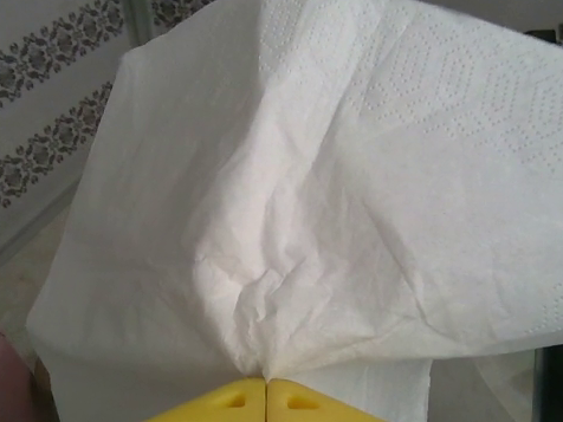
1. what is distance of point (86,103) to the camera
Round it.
31 inches
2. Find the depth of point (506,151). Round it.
4 inches
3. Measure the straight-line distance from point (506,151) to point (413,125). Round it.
1 inch
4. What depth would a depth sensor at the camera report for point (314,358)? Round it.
4 inches
